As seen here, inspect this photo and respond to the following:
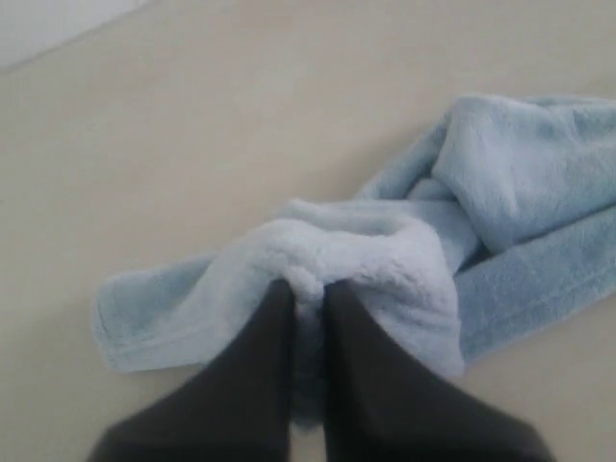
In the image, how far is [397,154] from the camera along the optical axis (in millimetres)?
381

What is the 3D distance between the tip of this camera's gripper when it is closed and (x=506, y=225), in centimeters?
22.3

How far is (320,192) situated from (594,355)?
0.714 feet

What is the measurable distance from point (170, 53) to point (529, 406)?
43.2 cm

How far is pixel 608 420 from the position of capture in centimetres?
28.9

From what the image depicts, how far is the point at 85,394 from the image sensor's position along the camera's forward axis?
37.1 cm

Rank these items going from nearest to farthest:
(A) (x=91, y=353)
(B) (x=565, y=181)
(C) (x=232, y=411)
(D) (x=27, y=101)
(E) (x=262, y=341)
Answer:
(C) (x=232, y=411)
(E) (x=262, y=341)
(B) (x=565, y=181)
(A) (x=91, y=353)
(D) (x=27, y=101)

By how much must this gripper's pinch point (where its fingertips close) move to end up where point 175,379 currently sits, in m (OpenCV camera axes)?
(-0.100, 0.096, 0.238)

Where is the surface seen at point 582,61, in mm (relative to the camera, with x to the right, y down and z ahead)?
(215, -116, 372)

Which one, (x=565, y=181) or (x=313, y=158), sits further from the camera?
(x=313, y=158)

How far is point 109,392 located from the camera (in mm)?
367

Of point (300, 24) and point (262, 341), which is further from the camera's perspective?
point (300, 24)

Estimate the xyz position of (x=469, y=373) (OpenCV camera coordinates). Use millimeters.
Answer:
(107, 108, 314)

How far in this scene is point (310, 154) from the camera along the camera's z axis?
1.312 feet

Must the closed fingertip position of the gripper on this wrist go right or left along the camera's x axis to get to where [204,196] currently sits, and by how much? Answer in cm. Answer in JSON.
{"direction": "left", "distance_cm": 9.0}

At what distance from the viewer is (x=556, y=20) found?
39.1 centimetres

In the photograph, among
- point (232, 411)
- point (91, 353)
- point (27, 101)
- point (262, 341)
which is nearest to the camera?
point (232, 411)

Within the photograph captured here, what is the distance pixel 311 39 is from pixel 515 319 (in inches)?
11.69

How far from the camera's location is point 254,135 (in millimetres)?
420

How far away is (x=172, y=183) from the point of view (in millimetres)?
422

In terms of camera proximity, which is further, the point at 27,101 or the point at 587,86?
the point at 27,101

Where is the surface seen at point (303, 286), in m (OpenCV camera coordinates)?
(-0.001, 0.019, 0.117)

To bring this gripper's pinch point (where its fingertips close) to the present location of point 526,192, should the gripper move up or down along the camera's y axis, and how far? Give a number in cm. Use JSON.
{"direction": "up", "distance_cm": 4.2}

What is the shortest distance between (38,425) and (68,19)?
376mm

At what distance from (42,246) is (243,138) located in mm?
205

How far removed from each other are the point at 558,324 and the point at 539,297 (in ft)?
0.097

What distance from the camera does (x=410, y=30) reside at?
16.61 inches
